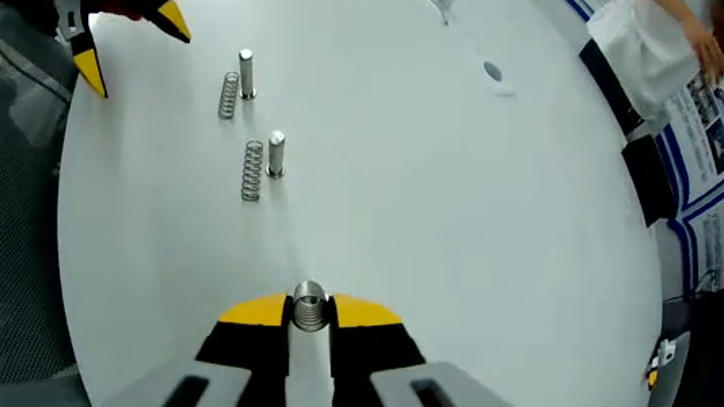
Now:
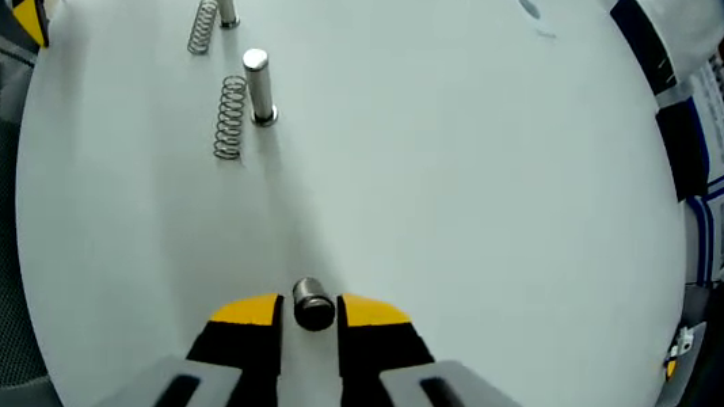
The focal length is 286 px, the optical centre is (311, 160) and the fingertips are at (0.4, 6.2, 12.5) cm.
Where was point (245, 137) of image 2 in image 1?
[262, 186]
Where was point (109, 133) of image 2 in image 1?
[153, 174]
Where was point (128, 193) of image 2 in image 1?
[171, 222]
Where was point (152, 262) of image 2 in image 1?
[188, 276]
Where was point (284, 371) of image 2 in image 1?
[292, 371]
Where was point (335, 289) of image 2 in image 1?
[331, 292]
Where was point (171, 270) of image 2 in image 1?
[203, 282]
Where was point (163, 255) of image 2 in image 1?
[198, 271]
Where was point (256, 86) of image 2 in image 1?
[273, 154]
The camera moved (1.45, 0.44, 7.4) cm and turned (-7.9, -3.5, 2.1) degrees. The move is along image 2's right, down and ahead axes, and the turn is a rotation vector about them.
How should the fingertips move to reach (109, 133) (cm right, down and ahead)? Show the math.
Match in image 1: (153, 174)
Lens distortion: too large to triangulate
Depth by eye: about 16.7 cm
Right of the camera: about -14.5 cm
Down from the camera: about -1.9 cm
Offset = (right, down, depth) - fingertips = (-14.5, -1.9, 16.7) - (0.4, 6.2, 12.5) = (-14.9, -8.1, 4.2) cm
If I closed now, would that point be between the fingertips? no
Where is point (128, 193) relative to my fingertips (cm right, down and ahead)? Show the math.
Match in image 1: (171, 222)
Lens distortion: too large to triangulate
Depth by eye: about 15.6 cm
Right of the camera: about -11.8 cm
Down from the camera: about 2.1 cm
Offset = (right, down, depth) - fingertips = (-11.8, 2.1, 15.6) - (0.4, 6.2, 12.5) = (-12.2, -4.1, 3.1) cm
If I closed now, would that point be between the fingertips? no
